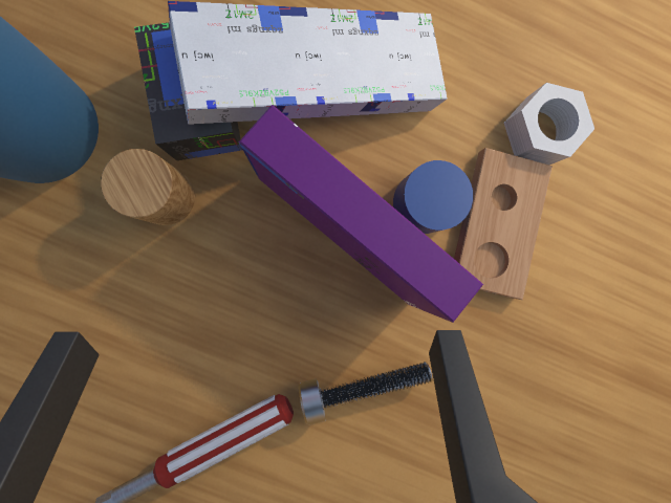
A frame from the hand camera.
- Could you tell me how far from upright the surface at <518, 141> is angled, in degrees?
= 0
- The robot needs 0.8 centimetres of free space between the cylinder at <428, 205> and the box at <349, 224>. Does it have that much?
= yes
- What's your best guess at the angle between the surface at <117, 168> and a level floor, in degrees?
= 0
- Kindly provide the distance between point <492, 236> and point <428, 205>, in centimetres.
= 4.9
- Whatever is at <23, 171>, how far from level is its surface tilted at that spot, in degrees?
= 87
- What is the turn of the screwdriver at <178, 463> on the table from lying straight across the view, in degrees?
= 27
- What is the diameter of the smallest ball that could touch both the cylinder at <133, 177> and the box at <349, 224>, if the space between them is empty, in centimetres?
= 3.8
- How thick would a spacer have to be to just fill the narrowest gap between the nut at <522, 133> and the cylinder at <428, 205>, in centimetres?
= 4.5
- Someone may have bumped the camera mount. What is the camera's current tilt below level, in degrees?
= 85
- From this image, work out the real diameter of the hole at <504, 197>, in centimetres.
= 1.6
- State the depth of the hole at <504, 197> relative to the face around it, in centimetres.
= 0.8
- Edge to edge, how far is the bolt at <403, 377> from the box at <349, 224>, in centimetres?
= 3.2
